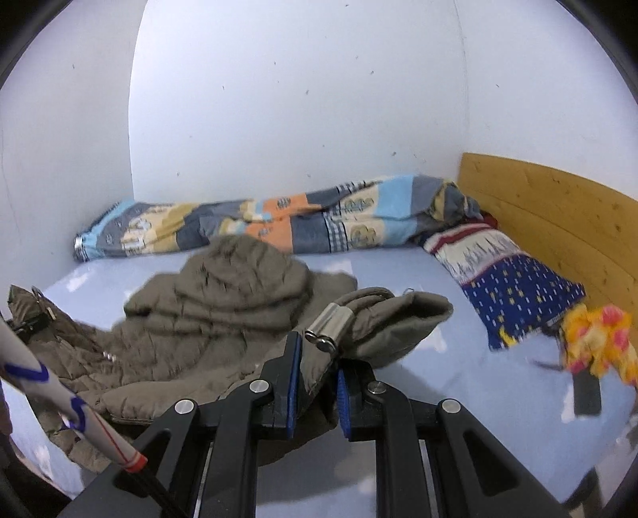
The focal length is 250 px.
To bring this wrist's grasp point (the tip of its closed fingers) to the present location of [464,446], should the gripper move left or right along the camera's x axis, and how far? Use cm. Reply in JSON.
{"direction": "right", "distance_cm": 3.9}

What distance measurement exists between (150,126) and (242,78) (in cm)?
59.7

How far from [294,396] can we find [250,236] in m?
0.517

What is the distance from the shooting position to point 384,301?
116 mm

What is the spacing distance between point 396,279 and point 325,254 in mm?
252

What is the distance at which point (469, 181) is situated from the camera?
102.3 centimetres

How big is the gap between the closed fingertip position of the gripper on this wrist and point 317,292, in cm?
35.7

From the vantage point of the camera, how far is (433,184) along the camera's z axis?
723 mm

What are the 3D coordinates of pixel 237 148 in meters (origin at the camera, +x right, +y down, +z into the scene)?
(-0.397, -0.644, 1.086)

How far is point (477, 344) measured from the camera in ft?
1.321

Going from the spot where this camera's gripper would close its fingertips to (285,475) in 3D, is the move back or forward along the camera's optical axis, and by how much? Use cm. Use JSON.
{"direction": "forward", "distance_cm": 6.6}

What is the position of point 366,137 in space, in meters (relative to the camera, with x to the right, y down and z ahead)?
(0.257, -0.684, 1.064)

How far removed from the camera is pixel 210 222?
0.794 m

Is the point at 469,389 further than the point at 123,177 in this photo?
No

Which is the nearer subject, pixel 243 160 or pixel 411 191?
pixel 411 191

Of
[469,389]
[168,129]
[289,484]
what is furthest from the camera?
[168,129]

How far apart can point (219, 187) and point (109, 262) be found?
689mm

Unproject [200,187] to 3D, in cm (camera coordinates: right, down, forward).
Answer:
(-62.2, -47.5, 117.2)

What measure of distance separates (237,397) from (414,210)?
809mm

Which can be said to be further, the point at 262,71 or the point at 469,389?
the point at 262,71

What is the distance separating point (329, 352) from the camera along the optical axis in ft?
0.335

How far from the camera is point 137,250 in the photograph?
0.776 meters

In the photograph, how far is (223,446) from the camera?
48mm

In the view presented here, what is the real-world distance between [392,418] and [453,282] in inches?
26.67

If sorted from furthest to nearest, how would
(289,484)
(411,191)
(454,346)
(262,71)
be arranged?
1. (262,71)
2. (411,191)
3. (454,346)
4. (289,484)

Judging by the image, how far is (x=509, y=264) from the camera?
0.515m

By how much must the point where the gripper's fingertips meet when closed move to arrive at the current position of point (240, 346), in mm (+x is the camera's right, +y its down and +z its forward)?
(-123, 79, 245)
